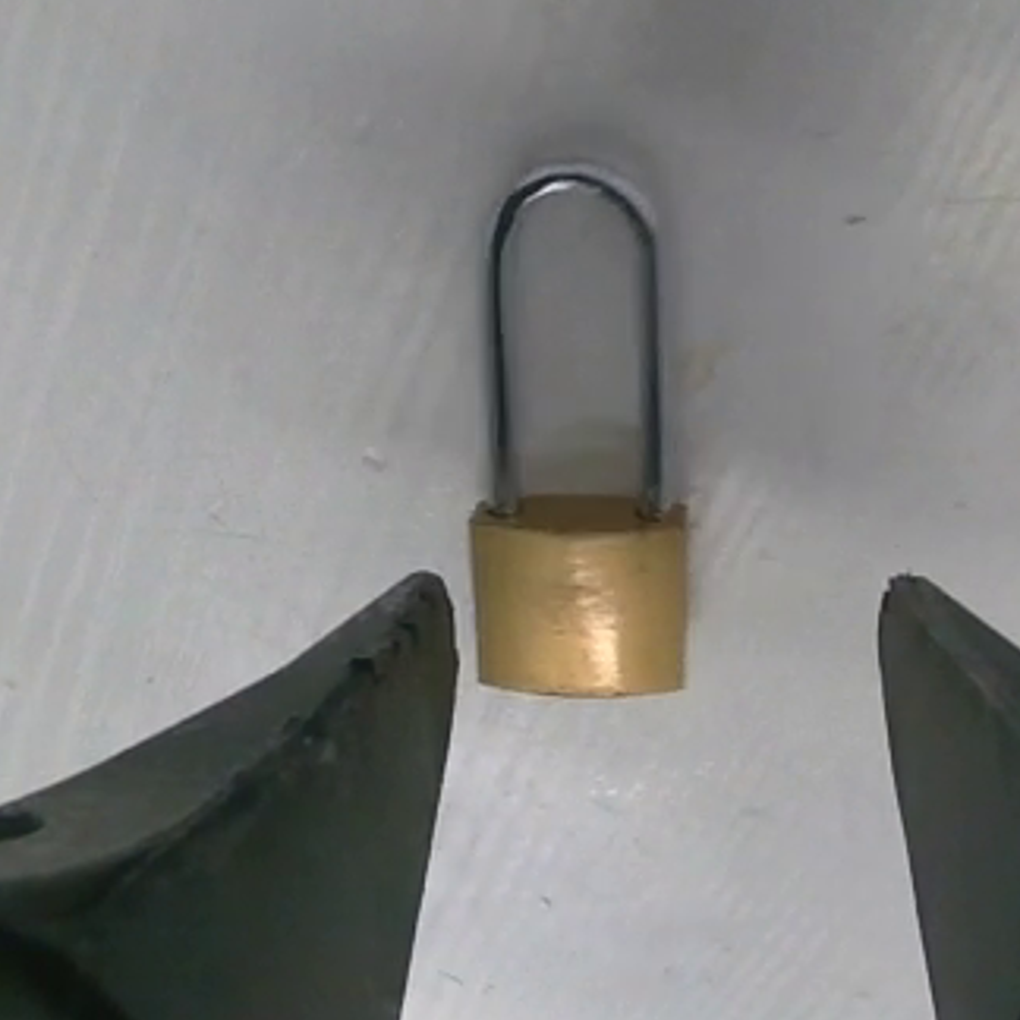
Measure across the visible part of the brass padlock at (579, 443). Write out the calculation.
Real span ≈ 7.2 cm
Opposite edges: (579, 168), (579, 694)
Span in pixels = 694 − 168 = 526 px
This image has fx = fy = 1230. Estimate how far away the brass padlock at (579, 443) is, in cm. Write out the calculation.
Depth = focal length × real span ÷ span in pixels = 1230 × 7.2 ÷ 526 = 16.8 cm
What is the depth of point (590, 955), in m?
0.212
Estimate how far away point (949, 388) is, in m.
0.167
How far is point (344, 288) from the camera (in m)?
0.163
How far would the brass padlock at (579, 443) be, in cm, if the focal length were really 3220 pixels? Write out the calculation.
Depth = focal length × real span ÷ span in pixels = 3220 × 7.2 ÷ 526 = 44.1 cm
